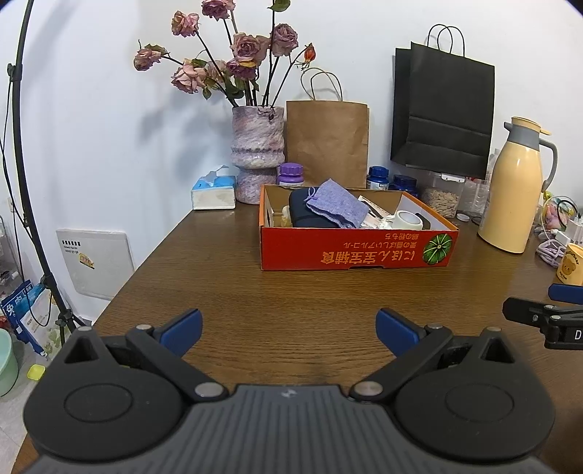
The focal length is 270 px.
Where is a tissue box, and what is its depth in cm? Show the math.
Location: (213, 191)
Edges: (213, 170), (213, 210)
Size in the image = 210 − 170 = 40 px
True size ≈ 9.3 cm
Depth = focal length × true size / size in the image = 270 × 9.3 / 40 = 62.8 cm
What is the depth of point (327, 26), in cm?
54.2
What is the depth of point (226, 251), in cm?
44.4
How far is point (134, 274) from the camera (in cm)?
36.8
